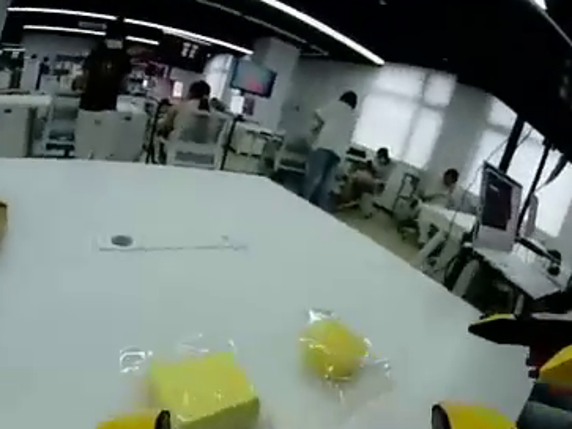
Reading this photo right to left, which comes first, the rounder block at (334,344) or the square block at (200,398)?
The rounder block.

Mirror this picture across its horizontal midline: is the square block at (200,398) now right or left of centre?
Left.

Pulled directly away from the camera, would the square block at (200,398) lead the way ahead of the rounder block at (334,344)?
No.

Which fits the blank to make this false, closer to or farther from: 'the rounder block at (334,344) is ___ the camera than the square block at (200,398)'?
Closer to.

